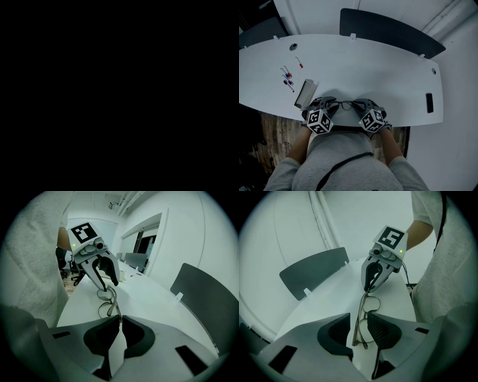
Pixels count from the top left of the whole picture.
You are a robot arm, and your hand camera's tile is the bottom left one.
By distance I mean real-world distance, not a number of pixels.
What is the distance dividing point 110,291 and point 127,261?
111.5 cm

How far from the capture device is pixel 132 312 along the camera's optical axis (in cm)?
15.4

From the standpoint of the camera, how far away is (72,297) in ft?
0.463

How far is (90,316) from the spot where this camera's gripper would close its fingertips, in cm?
6.5

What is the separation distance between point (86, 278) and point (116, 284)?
0.184 meters

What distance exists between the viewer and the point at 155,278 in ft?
2.031

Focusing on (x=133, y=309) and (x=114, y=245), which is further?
(x=114, y=245)

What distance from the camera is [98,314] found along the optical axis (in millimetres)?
125

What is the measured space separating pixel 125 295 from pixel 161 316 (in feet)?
0.488

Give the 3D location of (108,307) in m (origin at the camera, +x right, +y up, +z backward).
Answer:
(-0.034, -0.057, -0.151)

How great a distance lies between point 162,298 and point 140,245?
1460mm

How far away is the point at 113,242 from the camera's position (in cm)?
209.6

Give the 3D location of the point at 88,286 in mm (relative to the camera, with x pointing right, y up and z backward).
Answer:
(-125, -1, -204)

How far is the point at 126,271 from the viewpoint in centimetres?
59.7

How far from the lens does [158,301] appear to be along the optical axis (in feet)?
0.753

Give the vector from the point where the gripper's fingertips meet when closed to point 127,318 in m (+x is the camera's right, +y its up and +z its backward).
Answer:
(0.020, -0.005, 0.012)

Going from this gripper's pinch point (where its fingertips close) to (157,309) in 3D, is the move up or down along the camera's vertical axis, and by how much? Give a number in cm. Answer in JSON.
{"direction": "down", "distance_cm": 3.4}

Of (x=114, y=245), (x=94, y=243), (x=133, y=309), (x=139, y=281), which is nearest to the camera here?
(x=94, y=243)

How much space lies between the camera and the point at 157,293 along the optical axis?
0.992 feet

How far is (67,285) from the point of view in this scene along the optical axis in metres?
1.212

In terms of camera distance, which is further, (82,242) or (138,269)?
(138,269)

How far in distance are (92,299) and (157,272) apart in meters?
0.713

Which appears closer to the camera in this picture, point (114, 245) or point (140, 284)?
point (140, 284)

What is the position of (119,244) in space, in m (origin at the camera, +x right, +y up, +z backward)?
(-0.013, 1.925, -2.215)

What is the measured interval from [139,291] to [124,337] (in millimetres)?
215

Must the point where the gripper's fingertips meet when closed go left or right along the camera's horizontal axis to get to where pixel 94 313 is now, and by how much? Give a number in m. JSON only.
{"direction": "left", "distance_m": 0.056}

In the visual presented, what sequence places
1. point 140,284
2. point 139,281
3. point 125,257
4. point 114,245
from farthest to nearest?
point 114,245
point 125,257
point 139,281
point 140,284
